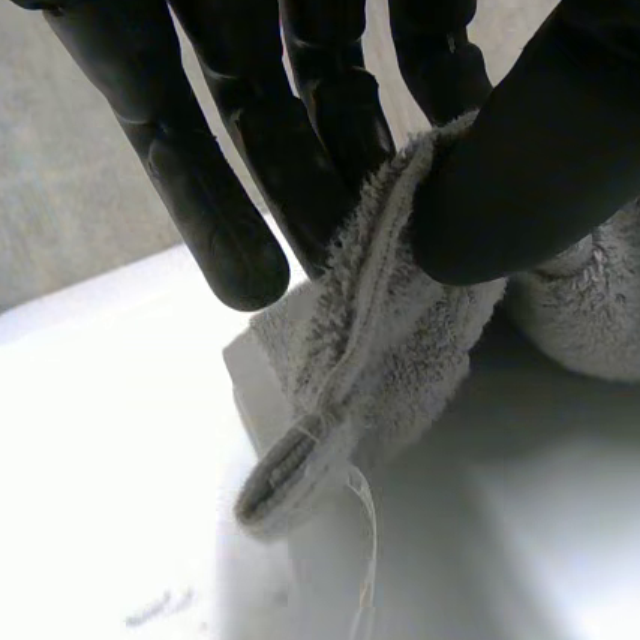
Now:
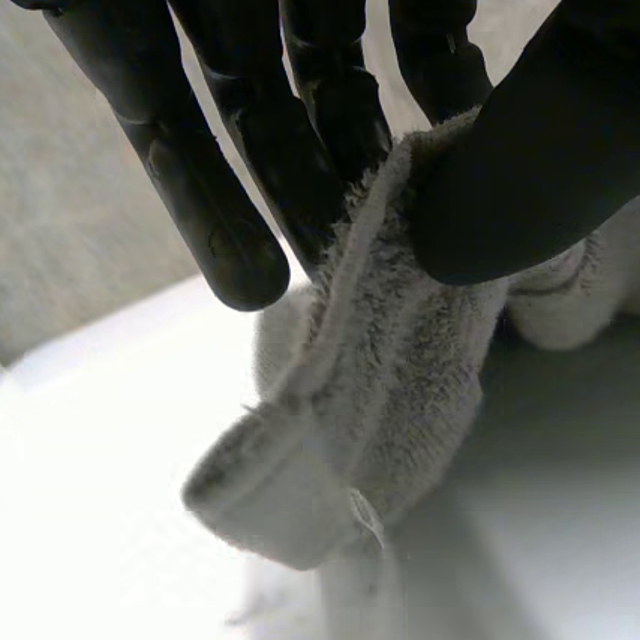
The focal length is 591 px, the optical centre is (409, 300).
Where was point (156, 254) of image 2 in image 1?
[142, 220]
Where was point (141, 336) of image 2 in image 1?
[116, 303]
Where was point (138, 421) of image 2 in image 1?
[93, 391]
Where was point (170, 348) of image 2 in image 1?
[141, 317]
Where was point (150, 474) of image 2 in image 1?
[92, 447]
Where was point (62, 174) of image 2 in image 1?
[48, 130]
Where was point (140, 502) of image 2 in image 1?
[75, 477]
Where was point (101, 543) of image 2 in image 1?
[26, 518]
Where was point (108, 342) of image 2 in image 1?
[83, 307]
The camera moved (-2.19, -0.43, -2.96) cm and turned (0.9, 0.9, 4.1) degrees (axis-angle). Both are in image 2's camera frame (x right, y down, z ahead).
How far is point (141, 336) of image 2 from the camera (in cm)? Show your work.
In image 1: (116, 303)
Lens distortion: small
Corrected for the turn = (116, 303) rotated by (-0.9, -0.9, -4.1) degrees = (106, 334)
Shift in x = 106 − 141 = -35 px
Pixels from centre = 106 − 409 = -303 px
Depth = (focal length × move right − pixels from centre × move ahead) / shift = (591 × (-2.19) − (-303) × (-2.96)) / (-35) = (-1294.29 − 896.88) / (-35) = -2191.17 / (-35) = 62.6 cm
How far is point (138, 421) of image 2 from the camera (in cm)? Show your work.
In image 1: (93, 391)
Lens distortion: small
Corrected for the turn = (93, 391) rotated by (-0.9, -0.9, -4.1) degrees = (88, 424)
Shift in x = 88 − 138 = -50 px
Pixels from centre = 88 − 409 = -321 px
Depth = (focal length × move right − pixels from centre × move ahead) / shift = (591 × (-2.19) − (-321) × (-2.96)) / (-50) = (-1294.29 − 950.16) / (-50) = -2244.45 / (-50) = 44.9 cm
